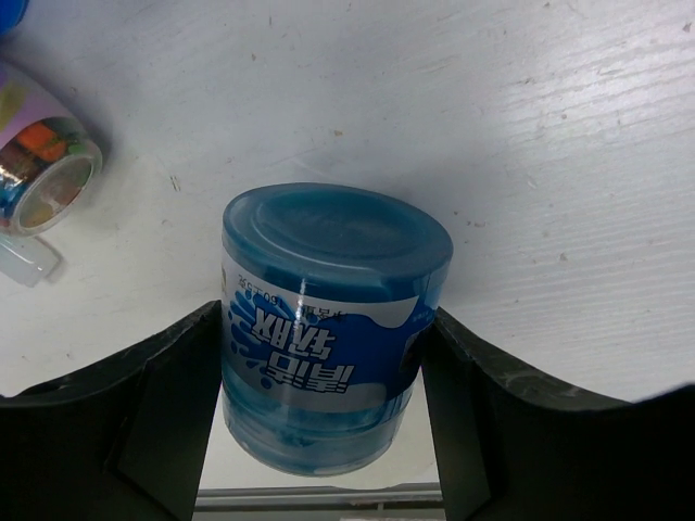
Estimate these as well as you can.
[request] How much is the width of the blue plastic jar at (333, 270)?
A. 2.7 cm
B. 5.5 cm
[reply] B
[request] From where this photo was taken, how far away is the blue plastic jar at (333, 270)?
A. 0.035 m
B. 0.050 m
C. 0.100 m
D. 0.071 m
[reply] C
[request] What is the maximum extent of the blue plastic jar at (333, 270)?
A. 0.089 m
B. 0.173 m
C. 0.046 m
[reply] A
